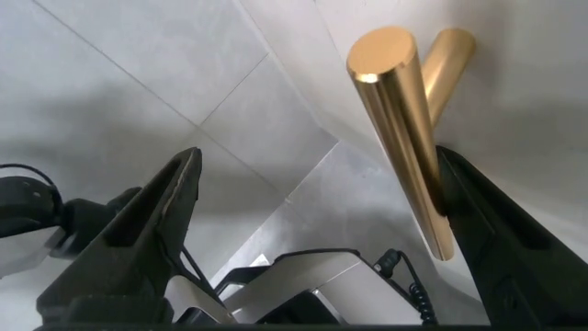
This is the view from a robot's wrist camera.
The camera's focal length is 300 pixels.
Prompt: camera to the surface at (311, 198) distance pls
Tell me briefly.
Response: Relative to the camera, the surface at (311, 198) sits at a depth of 34.4 in.

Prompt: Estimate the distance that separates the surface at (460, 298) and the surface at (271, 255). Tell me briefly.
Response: The surface at (460, 298) and the surface at (271, 255) are 19.4 in apart.

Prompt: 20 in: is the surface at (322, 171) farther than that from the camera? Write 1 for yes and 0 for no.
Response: 1

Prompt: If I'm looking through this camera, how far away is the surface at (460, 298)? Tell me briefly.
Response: From where the picture was taken, the surface at (460, 298) is about 23.6 in away.

